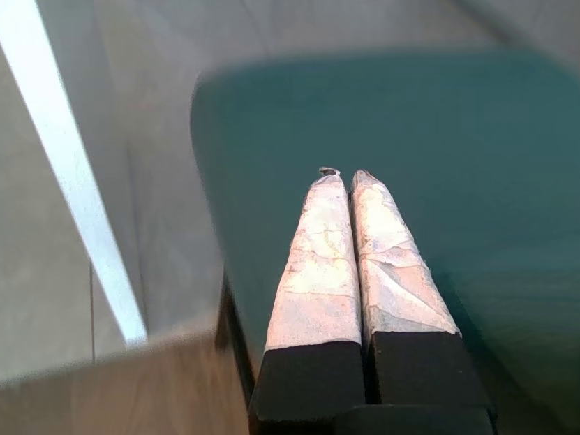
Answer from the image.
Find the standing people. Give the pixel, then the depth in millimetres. standing people not visible
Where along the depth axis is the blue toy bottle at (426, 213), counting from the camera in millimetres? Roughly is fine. no blue toy bottle in view
